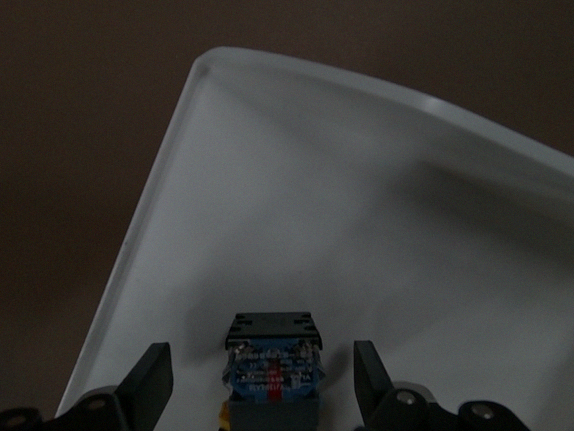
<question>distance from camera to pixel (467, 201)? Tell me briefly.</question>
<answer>Looks like 149 millimetres.</answer>
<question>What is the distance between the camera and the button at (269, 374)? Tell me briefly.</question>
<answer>Estimated at 122 millimetres.</answer>
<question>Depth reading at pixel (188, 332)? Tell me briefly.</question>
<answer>Approximately 151 millimetres.</answer>
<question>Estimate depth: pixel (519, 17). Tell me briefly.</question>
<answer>357 millimetres, roughly.</answer>
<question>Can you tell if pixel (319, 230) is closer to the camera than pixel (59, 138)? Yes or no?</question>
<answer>yes</answer>
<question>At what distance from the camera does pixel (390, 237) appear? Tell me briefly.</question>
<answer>Roughly 149 millimetres.</answer>
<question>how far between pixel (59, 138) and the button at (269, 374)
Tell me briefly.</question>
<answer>About 337 millimetres, straight-line.</answer>
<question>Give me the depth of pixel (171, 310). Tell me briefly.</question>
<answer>Approximately 150 millimetres.</answer>
